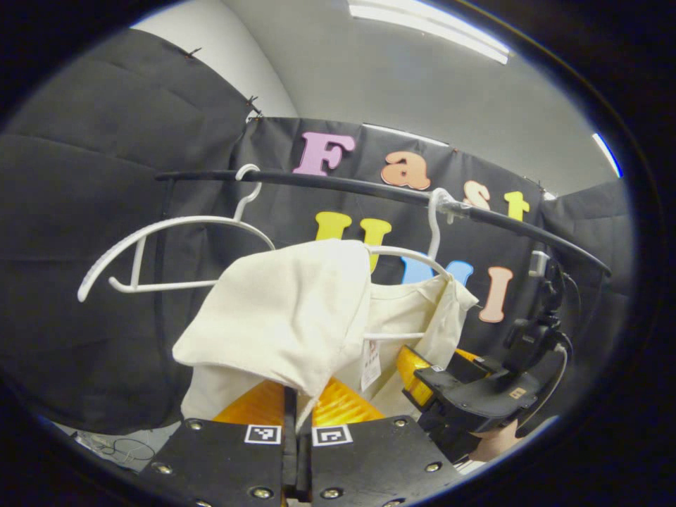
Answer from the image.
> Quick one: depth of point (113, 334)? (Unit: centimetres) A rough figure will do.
That's 49 centimetres.
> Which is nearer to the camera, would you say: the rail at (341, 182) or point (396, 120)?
It's the rail at (341, 182).
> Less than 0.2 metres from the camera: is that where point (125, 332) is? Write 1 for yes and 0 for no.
0
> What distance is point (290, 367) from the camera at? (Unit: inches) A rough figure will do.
4 inches.
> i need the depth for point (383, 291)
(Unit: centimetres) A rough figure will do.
31 centimetres or so.
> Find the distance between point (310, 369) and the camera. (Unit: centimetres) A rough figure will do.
10 centimetres or so.
